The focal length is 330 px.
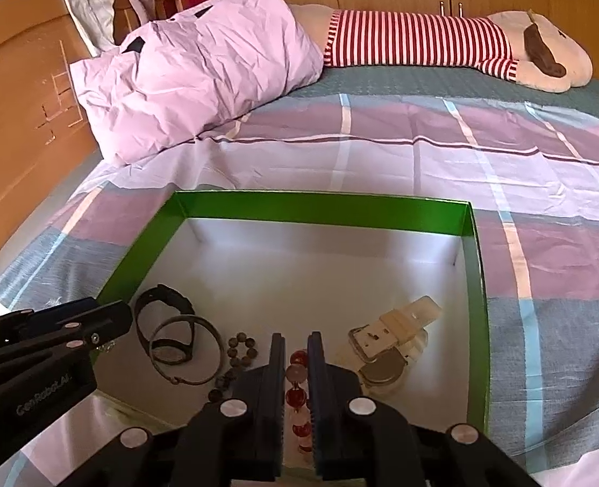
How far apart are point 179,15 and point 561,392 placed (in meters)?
0.948

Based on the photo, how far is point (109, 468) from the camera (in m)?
0.050

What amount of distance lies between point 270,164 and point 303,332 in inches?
11.38

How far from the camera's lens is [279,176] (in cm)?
45.2

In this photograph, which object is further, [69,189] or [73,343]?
[69,189]

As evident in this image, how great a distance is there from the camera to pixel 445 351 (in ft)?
0.751

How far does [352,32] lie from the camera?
2.570 feet

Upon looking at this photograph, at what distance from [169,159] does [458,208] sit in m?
0.495

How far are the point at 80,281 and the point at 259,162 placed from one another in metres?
0.305

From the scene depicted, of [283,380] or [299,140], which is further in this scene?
[299,140]

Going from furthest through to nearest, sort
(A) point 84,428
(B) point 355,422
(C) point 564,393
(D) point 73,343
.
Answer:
1. (A) point 84,428
2. (C) point 564,393
3. (D) point 73,343
4. (B) point 355,422

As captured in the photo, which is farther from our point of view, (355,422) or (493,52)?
(493,52)

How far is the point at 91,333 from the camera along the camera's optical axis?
0.425 feet

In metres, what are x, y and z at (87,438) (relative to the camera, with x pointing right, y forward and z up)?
(-0.185, 0.207, -0.167)

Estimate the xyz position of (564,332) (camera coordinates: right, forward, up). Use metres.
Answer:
(0.230, 0.211, -0.073)

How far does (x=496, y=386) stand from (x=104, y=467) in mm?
248

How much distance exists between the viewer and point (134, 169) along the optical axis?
55.4cm

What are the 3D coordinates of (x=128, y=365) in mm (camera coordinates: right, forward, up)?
(-154, 255, -108)

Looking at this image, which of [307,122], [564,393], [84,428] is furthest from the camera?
[307,122]

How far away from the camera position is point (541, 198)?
33.6cm

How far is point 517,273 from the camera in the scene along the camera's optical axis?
267mm

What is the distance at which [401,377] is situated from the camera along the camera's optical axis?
209 millimetres

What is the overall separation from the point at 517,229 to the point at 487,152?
0.575 ft
